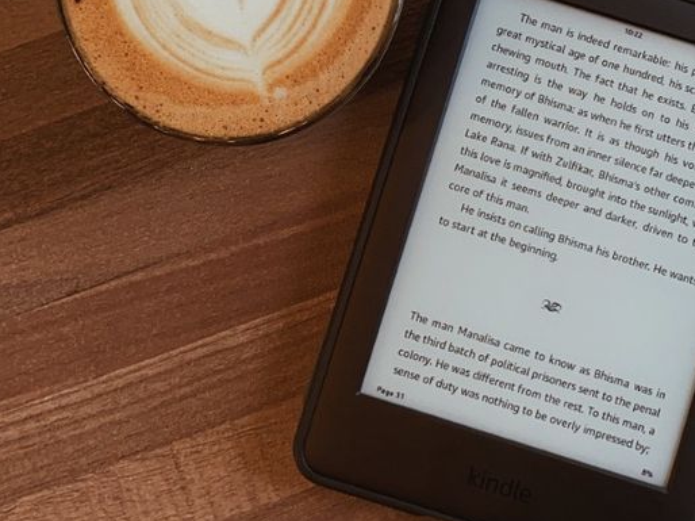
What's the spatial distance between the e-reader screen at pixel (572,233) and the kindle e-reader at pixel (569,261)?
8 millimetres
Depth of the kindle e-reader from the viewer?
551 millimetres
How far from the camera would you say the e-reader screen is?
551 millimetres
